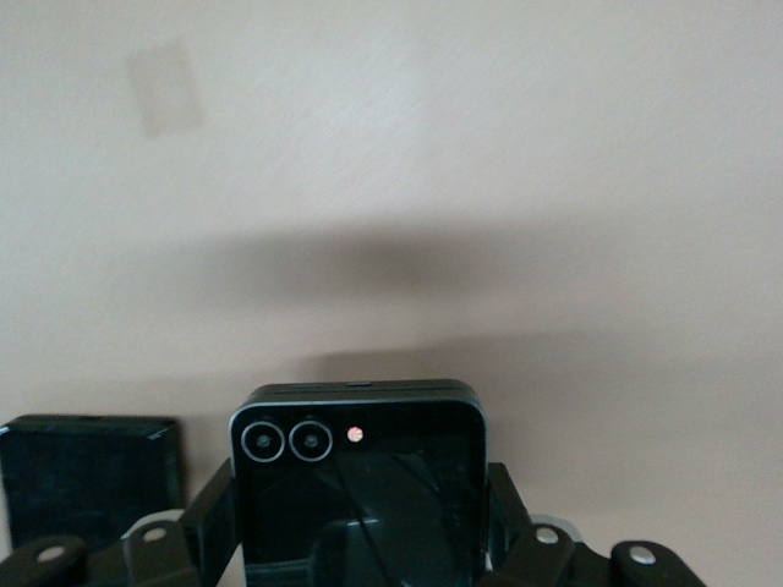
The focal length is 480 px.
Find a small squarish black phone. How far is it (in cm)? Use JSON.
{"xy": [360, 476], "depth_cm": 12.8}
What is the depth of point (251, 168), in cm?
17.6
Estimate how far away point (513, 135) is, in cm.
17.4
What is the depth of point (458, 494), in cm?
12.8
